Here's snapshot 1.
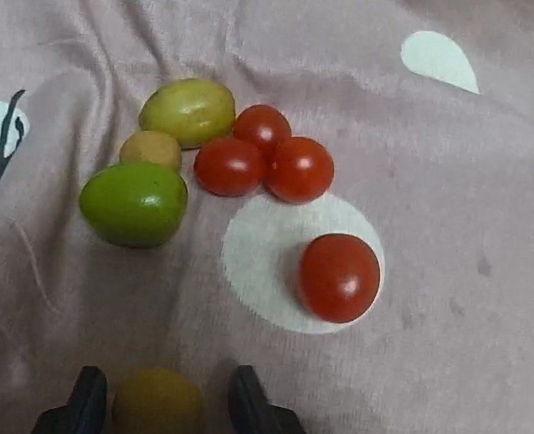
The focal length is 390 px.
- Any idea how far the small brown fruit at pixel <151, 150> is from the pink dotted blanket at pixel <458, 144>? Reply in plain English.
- The 3D distance between the small brown fruit at pixel <151, 150> and the pink dotted blanket at pixel <458, 144> comes to 16 centimetres.
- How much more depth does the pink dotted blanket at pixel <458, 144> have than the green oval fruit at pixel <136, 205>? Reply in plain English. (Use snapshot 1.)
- The difference in camera distance, the pink dotted blanket at pixel <458, 144> minus the green oval fruit at pixel <136, 205>, is 6 centimetres.
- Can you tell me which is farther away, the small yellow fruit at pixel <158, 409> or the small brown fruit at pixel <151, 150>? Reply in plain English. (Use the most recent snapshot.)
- In terms of distance to the camera, between the small yellow fruit at pixel <158, 409> and the small brown fruit at pixel <151, 150> the larger belongs to the small brown fruit.
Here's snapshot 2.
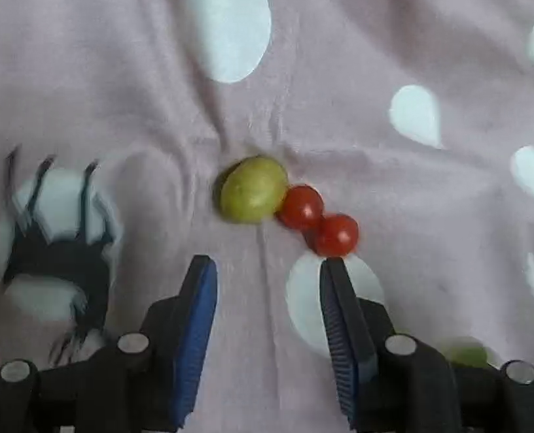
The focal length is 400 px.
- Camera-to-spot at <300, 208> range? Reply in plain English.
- Relative to the camera, the spot at <300, 208> sits at a depth of 24 centimetres.
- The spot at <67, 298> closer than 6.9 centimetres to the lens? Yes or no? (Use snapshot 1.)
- no
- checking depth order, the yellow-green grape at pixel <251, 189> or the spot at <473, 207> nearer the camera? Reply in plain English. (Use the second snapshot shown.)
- Of the yellow-green grape at pixel <251, 189> and the spot at <473, 207>, the shallower in depth is the yellow-green grape at pixel <251, 189>.
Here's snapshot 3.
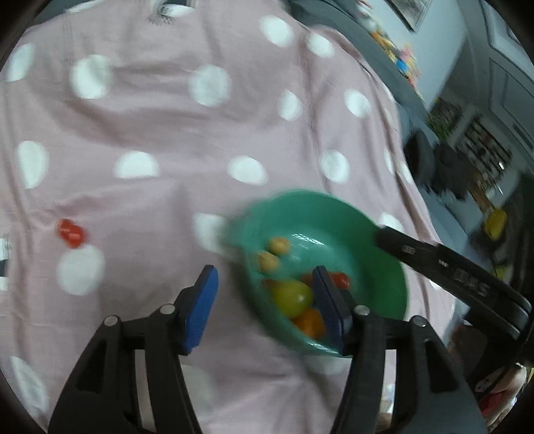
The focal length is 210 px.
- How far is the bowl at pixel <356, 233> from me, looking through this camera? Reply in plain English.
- From the viewpoint of this photo, the bowl at pixel <356, 233> is 28 centimetres away.
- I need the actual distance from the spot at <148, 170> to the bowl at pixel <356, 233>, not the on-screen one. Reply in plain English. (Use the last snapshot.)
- In the real scene, the spot at <148, 170> and the bowl at pixel <356, 233> are separated by 34 centimetres, point to point.
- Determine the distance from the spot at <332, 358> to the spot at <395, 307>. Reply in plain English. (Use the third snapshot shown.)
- Going straight from the spot at <332, 358> to the spot at <395, 307> covers 10 centimetres.
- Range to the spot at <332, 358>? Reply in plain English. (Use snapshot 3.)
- From where the picture was taken, the spot at <332, 358> is about 19 centimetres away.
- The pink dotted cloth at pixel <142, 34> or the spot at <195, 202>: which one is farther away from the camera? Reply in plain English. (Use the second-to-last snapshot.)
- Comparing the pink dotted cloth at pixel <142, 34> with the spot at <195, 202>, the object at greater depth is the spot at <195, 202>.
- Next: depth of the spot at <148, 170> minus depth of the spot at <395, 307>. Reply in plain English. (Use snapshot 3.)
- Depth-wise, the spot at <148, 170> exceeds the spot at <395, 307> by 9 centimetres.
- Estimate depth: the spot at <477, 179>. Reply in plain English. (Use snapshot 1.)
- Relative to the camera, the spot at <477, 179> sits at a depth of 19 centimetres.
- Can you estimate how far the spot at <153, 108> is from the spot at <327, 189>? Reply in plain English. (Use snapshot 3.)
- Going straight from the spot at <327, 189> to the spot at <153, 108> covers 37 centimetres.
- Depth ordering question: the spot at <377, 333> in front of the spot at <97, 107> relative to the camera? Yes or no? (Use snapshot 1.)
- yes
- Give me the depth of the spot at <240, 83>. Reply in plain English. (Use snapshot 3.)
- The distance between the lens and the spot at <240, 83> is 30 centimetres.
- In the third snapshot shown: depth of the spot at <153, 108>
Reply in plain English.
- Judging by eye, the spot at <153, 108> is 24 centimetres from the camera.
